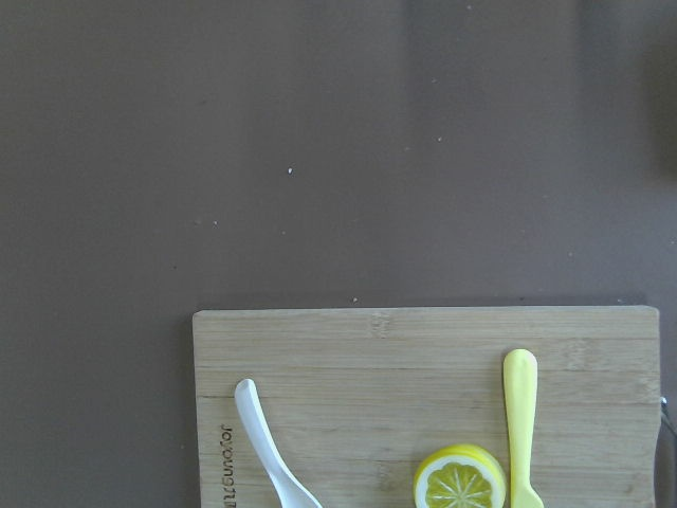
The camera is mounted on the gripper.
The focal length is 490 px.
Query: Depth estimate for point <520, 342>, please. Answer in centimetres.
Result: The camera is separated from point <520, 342> by 33.8 cm.
Query: what is distance of point <568, 18> to the camera
Answer in centimetres.
Result: Point <568, 18> sits 34.3 cm from the camera.
Query: Taking depth into account, what's the distance between point <316, 72> and point <568, 18> (centimetres)?
Result: Taking depth into account, point <316, 72> and point <568, 18> are 18.2 cm apart.
Query: distance camera point <628, 210>
Answer in centimetres.
Result: The z-distance from the camera to point <628, 210> is 34.1 cm.
Query: what is distance between point <370, 434> and point <257, 173>
Answer in centimetres.
Result: The distance of point <370, 434> from point <257, 173> is about 21.3 cm.
Query: What depth would a depth sensor at the camera report for point <257, 173> (centimetres)?
Result: From the viewpoint of this photo, point <257, 173> is 37.8 cm away.
Query: At what distance from the camera does point <370, 434> appear (centimetres)?
Result: The scene depth at point <370, 434> is 35.4 cm.
